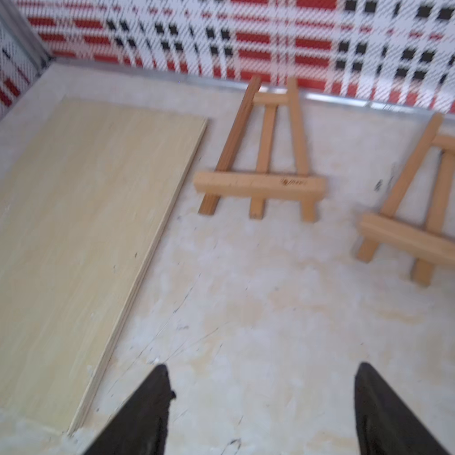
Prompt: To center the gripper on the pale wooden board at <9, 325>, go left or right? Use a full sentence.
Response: From the hand's current position, the pale wooden board at <9, 325> is to the left.

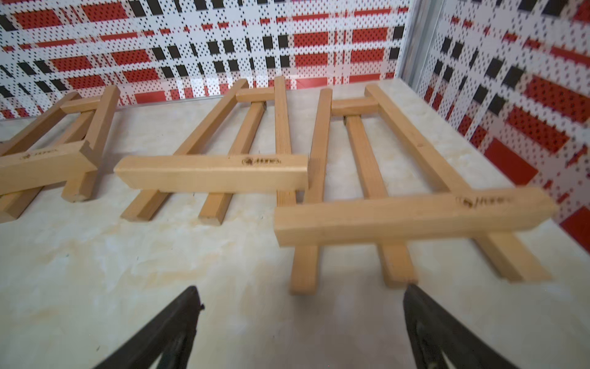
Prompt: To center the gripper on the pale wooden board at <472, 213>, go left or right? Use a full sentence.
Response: From the hand's current position, the pale wooden board at <472, 213> is to the right.

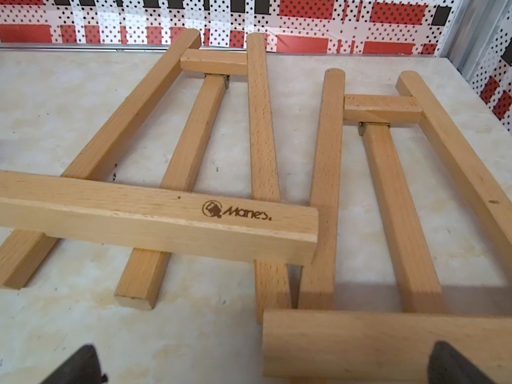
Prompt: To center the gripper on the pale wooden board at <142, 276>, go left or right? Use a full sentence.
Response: From the hand's current position, the pale wooden board at <142, 276> is to the left.

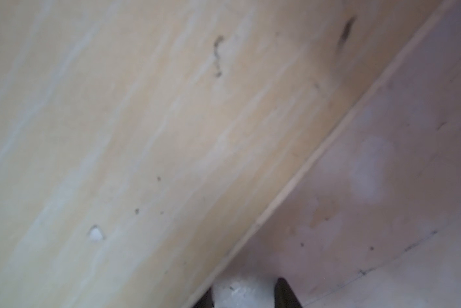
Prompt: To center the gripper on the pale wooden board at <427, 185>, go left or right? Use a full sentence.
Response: From the hand's current position, the pale wooden board at <427, 185> is to the right.

